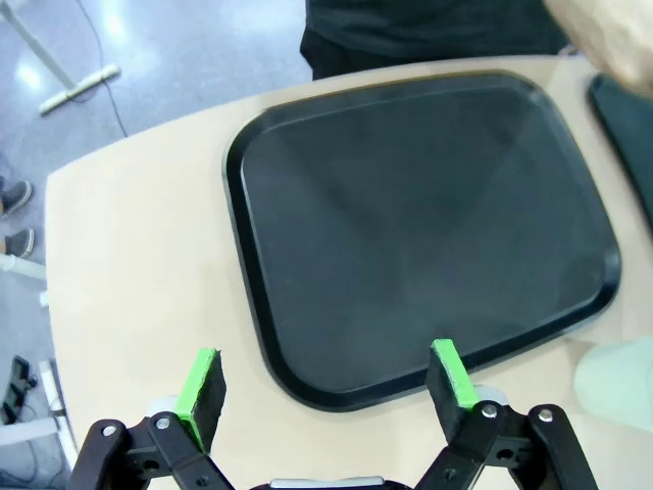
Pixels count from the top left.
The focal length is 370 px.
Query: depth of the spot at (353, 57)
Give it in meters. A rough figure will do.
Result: 0.40 meters
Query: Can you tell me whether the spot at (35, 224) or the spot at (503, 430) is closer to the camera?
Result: The spot at (503, 430)
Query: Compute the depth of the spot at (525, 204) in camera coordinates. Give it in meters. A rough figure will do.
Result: 0.30 meters
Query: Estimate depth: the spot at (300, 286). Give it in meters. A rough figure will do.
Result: 0.29 meters
